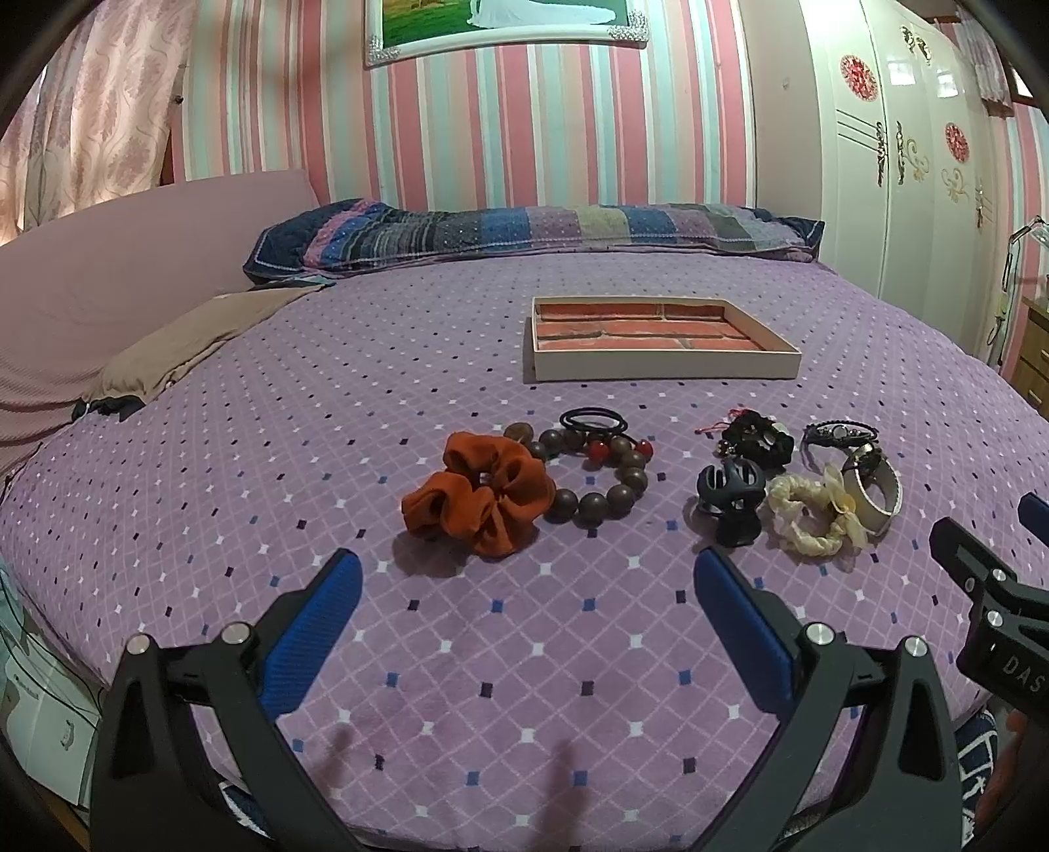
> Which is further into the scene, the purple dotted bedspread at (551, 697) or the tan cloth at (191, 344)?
tan cloth
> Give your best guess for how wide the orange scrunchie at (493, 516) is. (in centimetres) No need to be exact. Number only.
7
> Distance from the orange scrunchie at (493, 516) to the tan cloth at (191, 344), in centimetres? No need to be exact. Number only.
92
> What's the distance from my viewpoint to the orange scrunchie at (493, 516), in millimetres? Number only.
235
